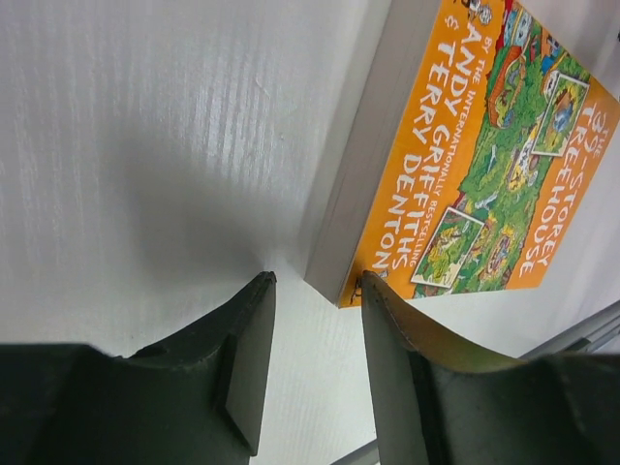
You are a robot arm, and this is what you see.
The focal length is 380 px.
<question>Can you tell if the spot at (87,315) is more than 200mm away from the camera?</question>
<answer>No</answer>
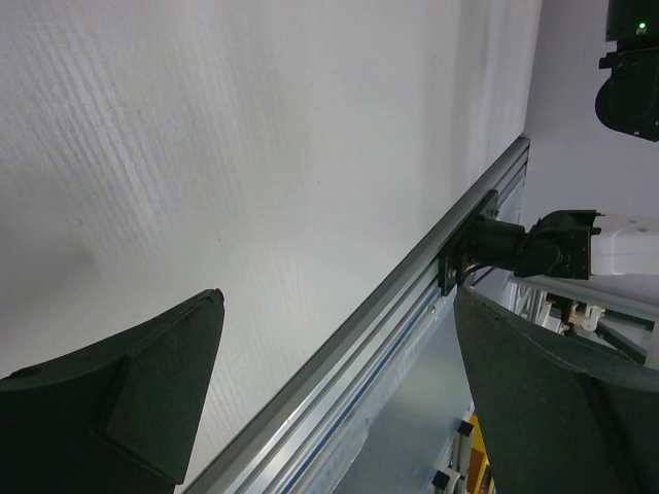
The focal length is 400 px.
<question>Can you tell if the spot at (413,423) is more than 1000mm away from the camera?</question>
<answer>No</answer>
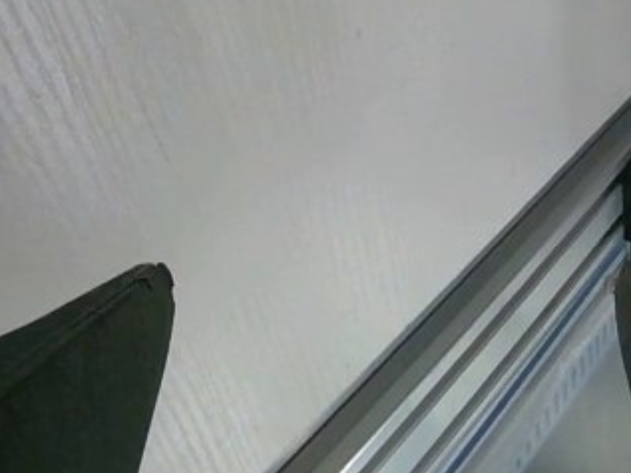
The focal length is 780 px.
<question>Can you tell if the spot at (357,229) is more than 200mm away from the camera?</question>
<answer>Yes</answer>
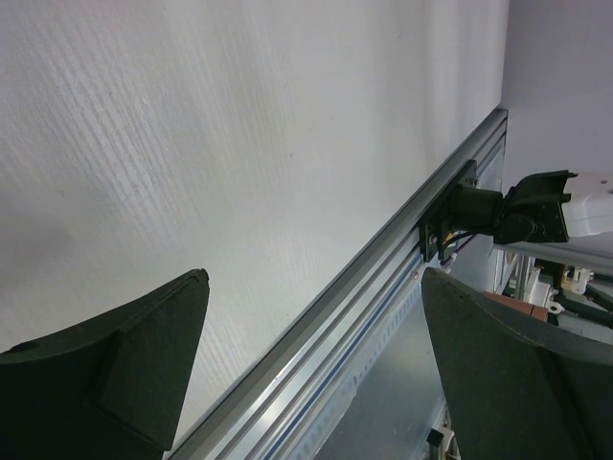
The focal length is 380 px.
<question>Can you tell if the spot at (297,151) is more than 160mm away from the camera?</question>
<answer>Yes</answer>
